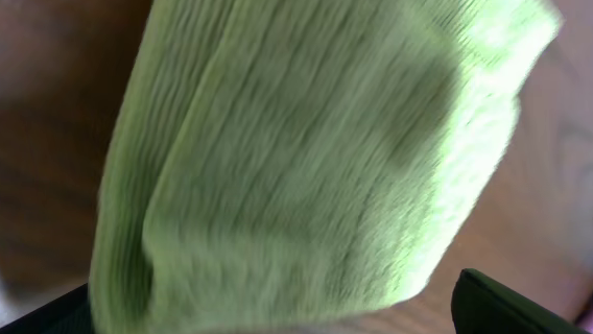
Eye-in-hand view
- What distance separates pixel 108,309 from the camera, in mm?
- Approximately 78 mm.
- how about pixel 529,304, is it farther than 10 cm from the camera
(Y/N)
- N.
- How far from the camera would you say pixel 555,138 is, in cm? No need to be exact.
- Approximately 28 cm.
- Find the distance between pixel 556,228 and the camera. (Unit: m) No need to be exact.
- Approximately 0.34 m.
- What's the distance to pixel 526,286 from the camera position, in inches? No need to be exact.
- Approximately 13 in.
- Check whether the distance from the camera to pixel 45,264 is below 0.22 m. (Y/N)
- Y.
